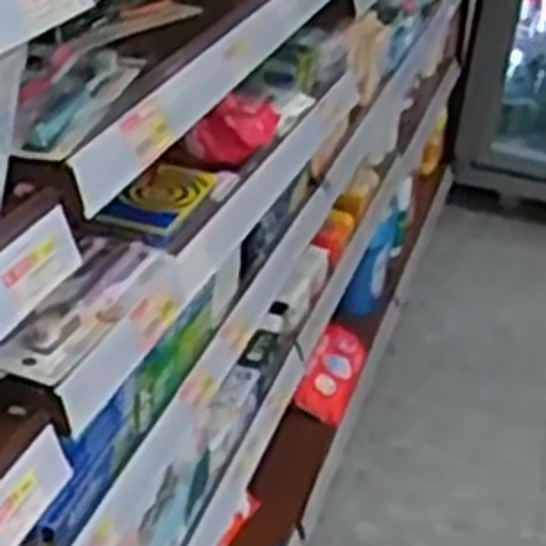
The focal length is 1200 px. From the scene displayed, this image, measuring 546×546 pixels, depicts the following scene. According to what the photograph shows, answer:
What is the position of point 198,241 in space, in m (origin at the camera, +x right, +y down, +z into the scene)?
(-0.071, -0.030, 1.144)

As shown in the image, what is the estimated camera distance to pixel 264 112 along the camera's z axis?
1339mm

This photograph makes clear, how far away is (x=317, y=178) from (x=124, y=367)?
0.773 meters

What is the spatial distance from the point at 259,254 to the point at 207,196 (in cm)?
25.6

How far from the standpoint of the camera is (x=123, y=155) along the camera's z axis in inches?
34.22

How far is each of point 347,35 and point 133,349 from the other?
0.790m

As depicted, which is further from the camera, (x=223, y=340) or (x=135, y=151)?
(x=223, y=340)

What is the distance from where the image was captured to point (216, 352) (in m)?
1.329

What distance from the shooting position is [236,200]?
126.4 cm

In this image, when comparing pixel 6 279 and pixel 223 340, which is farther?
pixel 223 340

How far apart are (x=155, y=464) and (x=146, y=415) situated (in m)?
0.169

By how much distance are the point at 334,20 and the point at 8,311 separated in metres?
0.995

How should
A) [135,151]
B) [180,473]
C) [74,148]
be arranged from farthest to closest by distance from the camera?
[180,473]
[135,151]
[74,148]

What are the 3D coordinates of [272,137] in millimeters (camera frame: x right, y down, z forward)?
(-1, -150, 1323)

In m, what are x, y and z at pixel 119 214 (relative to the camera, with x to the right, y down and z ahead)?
(-0.139, -0.053, 1.085)

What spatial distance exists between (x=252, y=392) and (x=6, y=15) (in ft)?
3.778

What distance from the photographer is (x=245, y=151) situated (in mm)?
1282

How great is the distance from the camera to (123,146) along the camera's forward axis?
872mm

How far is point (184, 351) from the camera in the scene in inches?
48.43

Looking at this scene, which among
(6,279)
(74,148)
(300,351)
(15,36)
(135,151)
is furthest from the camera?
(300,351)

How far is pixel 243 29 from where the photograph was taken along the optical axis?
117.4 cm

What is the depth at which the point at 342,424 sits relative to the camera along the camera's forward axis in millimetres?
2501
